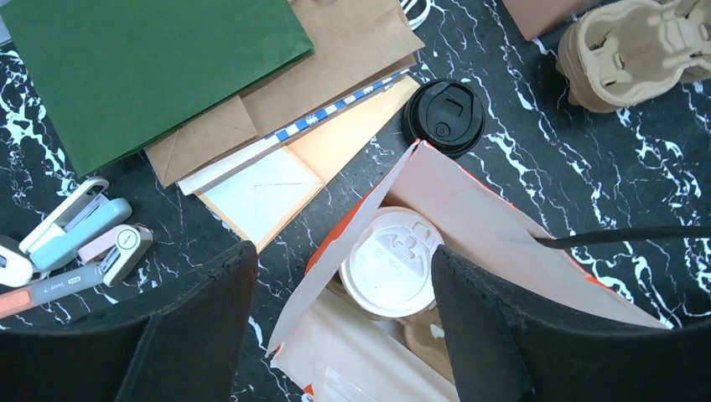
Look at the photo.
**Ranking the objects by how close they appear to the image's bottom edge, closest first, does the black lid at (443, 117) rank above the white plastic lid at (386, 270)?**
No.

**If this photo were flipped upside down, would the black lid at (443, 117) appear above the white plastic lid at (386, 270)?**
No.

